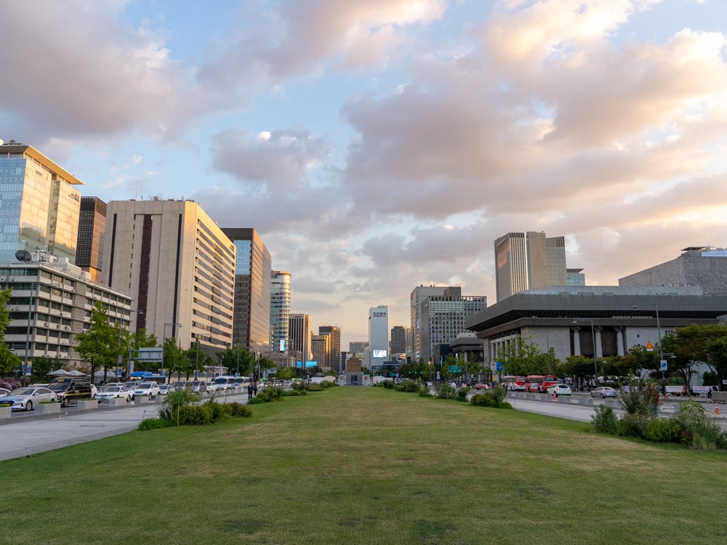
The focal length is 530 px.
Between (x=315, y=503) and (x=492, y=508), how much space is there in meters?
3.07

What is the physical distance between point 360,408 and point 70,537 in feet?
98.7

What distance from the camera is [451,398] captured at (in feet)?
175

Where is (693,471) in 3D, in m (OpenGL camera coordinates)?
(8.16, -4.91, -13.02)

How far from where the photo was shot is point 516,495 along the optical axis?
10.0m

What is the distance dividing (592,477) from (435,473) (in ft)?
11.7

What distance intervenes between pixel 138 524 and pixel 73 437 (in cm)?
1474

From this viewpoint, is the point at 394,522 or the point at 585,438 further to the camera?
the point at 585,438

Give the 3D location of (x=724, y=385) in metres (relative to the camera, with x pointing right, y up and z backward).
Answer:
(45.04, -14.12, -65.82)

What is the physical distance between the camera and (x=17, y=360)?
58137mm

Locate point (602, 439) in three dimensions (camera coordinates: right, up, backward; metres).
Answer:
(8.83, -6.20, -19.49)

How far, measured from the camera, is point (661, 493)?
10.5 m

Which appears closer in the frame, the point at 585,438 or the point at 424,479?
the point at 424,479

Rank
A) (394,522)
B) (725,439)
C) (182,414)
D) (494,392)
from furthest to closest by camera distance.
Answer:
(494,392) > (182,414) > (725,439) > (394,522)

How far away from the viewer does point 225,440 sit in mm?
18641

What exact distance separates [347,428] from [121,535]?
51.3 feet

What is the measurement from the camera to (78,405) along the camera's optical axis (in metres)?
39.2

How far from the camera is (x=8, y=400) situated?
37.6 m

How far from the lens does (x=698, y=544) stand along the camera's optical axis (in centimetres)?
726

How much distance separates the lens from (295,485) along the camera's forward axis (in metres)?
10.9

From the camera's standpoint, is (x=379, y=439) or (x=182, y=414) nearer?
(x=379, y=439)

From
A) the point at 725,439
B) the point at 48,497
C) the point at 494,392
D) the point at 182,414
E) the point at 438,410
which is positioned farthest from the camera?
the point at 494,392

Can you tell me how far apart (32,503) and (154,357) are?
7186cm
